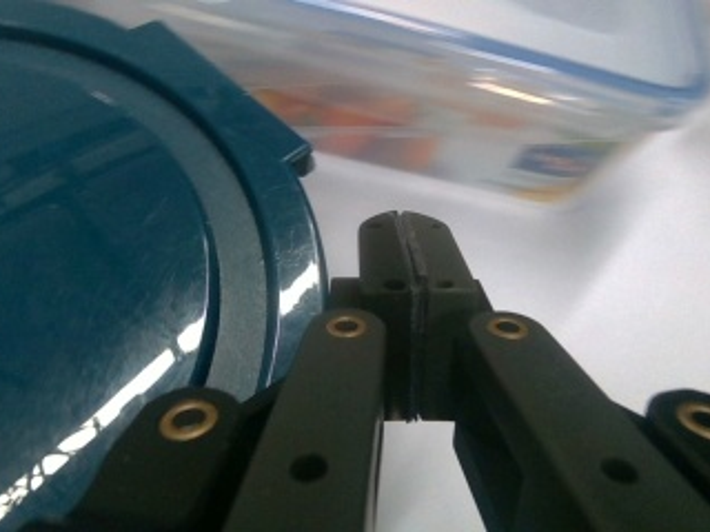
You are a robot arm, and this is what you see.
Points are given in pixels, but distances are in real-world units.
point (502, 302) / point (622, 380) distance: 49 millimetres.
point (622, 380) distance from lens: 165 millimetres.
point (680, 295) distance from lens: 186 millimetres.
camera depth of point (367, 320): 82 millimetres.
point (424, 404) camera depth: 87 millimetres.
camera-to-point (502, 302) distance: 171 millimetres.
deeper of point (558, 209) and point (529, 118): Point (558, 209).
